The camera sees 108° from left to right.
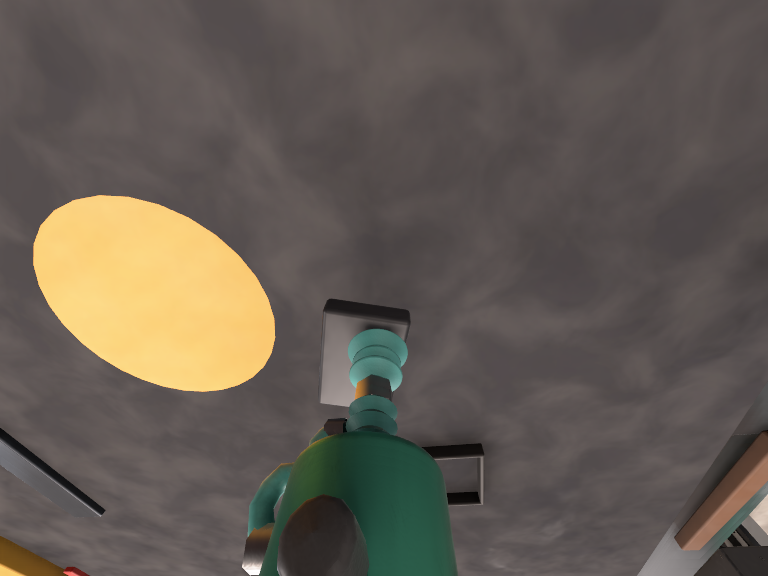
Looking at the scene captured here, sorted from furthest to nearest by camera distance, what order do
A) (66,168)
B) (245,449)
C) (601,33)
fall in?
(245,449)
(66,168)
(601,33)

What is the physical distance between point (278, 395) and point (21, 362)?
18.8 centimetres

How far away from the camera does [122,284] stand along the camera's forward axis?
0.557 feet

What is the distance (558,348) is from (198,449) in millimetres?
307

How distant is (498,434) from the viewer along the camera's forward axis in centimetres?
22.7

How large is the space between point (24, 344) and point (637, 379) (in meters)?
0.428

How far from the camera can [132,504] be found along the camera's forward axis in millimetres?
308

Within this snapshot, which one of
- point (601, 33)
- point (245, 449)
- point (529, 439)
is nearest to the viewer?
point (601, 33)

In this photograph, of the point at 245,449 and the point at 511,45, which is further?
the point at 245,449

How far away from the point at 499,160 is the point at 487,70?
0.116 ft

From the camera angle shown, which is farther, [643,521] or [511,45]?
[643,521]

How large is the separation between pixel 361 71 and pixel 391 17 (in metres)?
0.021

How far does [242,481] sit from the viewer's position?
27.6 cm

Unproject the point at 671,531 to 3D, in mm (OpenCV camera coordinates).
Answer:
(317, 268, 310)

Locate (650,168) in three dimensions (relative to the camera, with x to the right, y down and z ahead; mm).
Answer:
(123, -55, 130)

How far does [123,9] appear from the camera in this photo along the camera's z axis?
11.0 centimetres

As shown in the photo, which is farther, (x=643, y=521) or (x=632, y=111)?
(x=643, y=521)

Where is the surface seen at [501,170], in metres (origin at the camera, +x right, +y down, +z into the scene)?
(0.055, -0.055, 0.133)

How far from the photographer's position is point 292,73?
0.118m

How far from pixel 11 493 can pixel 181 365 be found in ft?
1.069

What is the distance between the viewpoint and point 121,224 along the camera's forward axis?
0.497 ft

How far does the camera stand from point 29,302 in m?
0.180

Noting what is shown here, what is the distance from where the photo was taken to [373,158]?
13.2 centimetres
